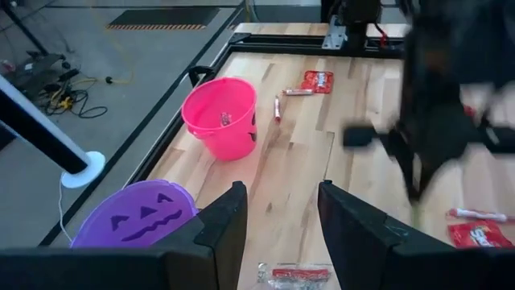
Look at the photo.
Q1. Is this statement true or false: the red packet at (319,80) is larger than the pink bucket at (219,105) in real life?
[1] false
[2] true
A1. [1] false

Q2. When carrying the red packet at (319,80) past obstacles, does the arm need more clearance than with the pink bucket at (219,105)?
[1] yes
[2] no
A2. [2] no

